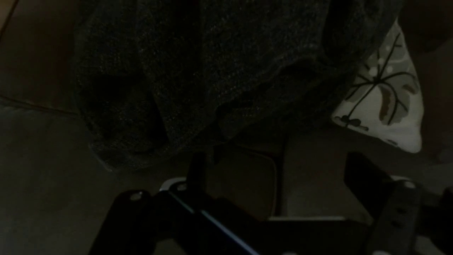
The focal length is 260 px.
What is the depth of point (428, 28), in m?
0.36
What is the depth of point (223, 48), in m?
0.24
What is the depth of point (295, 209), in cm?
46.3
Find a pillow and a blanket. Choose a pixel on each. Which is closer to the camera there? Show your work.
Pillow: pixel (388, 95), depth ~ 28.8 cm
Blanket: pixel (219, 60), depth ~ 24.3 cm
Depths: 24.3 < 28.8
Closer to the camera: blanket
